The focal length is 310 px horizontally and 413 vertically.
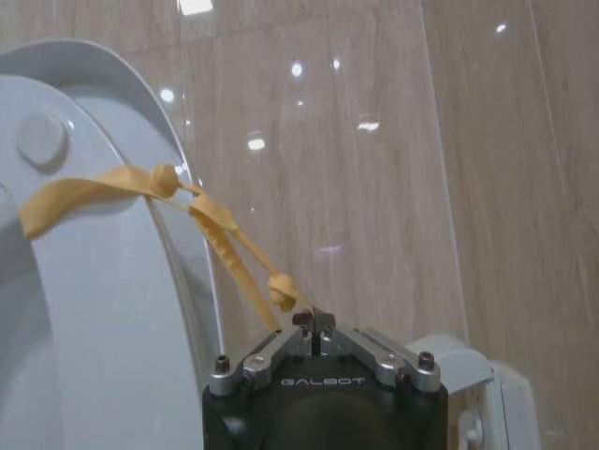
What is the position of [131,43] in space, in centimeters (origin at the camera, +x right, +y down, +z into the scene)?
(-35.3, -29.0, 61.9)

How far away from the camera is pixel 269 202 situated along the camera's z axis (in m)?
0.532

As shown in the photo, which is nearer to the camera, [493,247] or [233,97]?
[493,247]

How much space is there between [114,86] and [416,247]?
1.425 ft

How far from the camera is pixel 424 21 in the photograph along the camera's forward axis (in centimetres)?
55.3

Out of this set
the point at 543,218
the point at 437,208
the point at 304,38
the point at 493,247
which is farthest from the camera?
the point at 304,38

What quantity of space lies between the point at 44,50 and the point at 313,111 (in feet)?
1.215

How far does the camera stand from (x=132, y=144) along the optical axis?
12.25 inches

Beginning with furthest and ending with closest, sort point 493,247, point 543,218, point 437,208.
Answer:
point 437,208 > point 493,247 > point 543,218

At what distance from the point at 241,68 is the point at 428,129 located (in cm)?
35.1

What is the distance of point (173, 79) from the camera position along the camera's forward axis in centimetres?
59.8

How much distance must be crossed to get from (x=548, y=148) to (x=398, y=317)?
9.90 inches

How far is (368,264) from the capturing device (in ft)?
1.605

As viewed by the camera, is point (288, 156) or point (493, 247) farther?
point (288, 156)

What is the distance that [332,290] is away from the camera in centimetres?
49.2

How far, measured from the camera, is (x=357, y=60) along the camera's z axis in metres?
0.550

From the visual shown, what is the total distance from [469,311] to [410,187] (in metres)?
0.173

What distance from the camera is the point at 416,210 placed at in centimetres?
49.1

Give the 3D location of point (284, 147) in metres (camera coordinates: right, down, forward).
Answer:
(-0.034, -0.113, 0.544)

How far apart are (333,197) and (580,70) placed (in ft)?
1.051

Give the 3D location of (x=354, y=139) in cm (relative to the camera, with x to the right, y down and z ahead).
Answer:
(8.8, -12.0, 52.7)

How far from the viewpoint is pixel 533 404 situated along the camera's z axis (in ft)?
1.152
